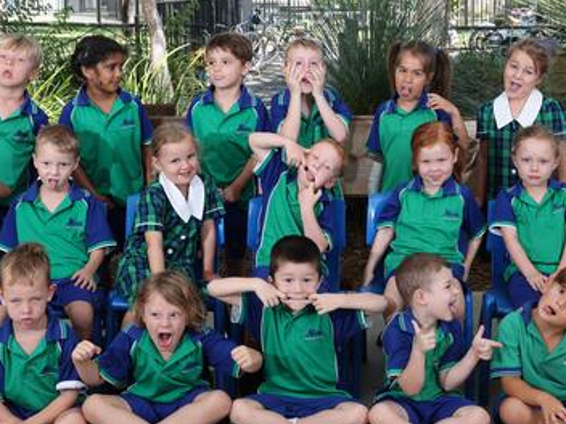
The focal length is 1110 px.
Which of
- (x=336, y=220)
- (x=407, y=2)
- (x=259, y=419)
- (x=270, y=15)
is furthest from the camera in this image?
(x=270, y=15)

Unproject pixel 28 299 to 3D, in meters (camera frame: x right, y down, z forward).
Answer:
(-0.80, 0.27, 3.55)

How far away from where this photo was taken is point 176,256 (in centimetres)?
409

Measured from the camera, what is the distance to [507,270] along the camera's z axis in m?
4.07

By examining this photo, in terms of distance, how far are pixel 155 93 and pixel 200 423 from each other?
4.50 metres

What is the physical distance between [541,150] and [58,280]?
181 cm

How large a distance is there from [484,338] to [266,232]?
3.09 feet

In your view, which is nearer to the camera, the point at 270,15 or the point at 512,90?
the point at 512,90

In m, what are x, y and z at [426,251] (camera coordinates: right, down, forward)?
(0.52, 0.14, 4.01)

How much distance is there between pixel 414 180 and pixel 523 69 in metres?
0.75

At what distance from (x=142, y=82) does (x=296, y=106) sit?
357 cm

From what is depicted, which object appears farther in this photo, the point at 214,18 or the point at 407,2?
the point at 214,18

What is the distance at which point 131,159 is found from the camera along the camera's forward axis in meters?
4.66

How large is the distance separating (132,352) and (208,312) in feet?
1.88

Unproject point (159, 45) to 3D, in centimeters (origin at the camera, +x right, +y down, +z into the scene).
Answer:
(-105, -143, 957)

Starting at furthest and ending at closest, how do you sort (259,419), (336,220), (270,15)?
1. (270,15)
2. (336,220)
3. (259,419)

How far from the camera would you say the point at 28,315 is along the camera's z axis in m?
3.57

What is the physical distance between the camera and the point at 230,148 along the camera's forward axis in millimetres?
4633

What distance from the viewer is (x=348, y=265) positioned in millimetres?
5706

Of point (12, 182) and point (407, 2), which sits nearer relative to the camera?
point (12, 182)

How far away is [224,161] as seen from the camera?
4652mm

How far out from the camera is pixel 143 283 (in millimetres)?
3634

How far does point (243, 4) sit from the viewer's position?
1500 centimetres
